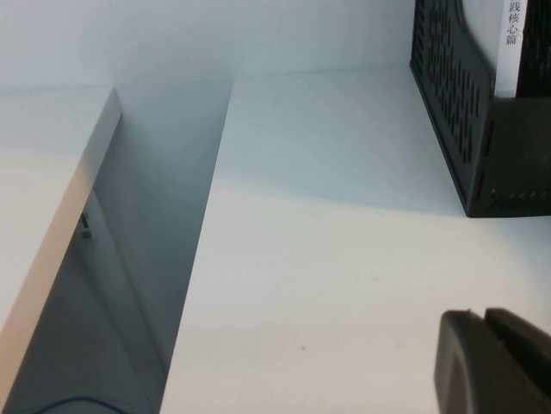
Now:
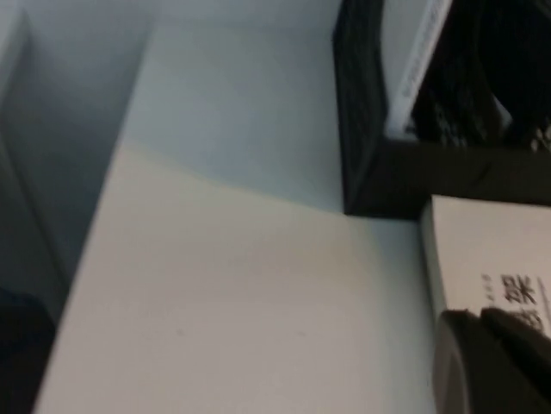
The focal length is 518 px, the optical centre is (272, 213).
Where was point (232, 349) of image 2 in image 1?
[356, 357]
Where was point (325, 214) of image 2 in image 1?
[441, 217]
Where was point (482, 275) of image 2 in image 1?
out of view
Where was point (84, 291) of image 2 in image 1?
[185, 308]
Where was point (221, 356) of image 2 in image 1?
[345, 364]
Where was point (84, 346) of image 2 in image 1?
[188, 361]
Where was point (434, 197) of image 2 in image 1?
out of view
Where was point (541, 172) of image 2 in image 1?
out of view
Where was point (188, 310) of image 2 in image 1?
[299, 319]
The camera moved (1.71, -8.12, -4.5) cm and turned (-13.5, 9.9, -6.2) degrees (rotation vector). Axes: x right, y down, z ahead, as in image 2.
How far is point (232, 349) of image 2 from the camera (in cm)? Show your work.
Match in image 1: (356, 357)
Lens distortion: small
With the camera's turn undone = (356, 357) rotated by (13.5, -9.9, 6.2) degrees = (255, 234)
Parallax in y = 234 - 349 = -115 px
Pixels from centre = 234 - 213 = 21 px
Depth = (focal length * move down - pixels from centre * move ahead) / parallax = (518 * (-8.12) - 21 * (-4.5)) / (-115) = (-4206.16 - (-94.5)) / (-115) = -4111.66 / (-115) = 35.8 cm
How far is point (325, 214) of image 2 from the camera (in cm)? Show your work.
Match in image 1: (441, 217)
Lens distortion: small
With the camera's turn undone = (441, 217) rotated by (13.5, -9.9, 6.2) degrees = (354, 109)
Parallax in y = 109 - 214 = -105 px
Pixels from centre = 109 - 213 = -104 px
Depth = (focal length * move down - pixels from centre * move ahead) / parallax = (518 * (-8.12) - (-104) * (-4.5)) / (-105) = (-4206.16 - 468) / (-105) = -4674.16 / (-105) = 44.5 cm
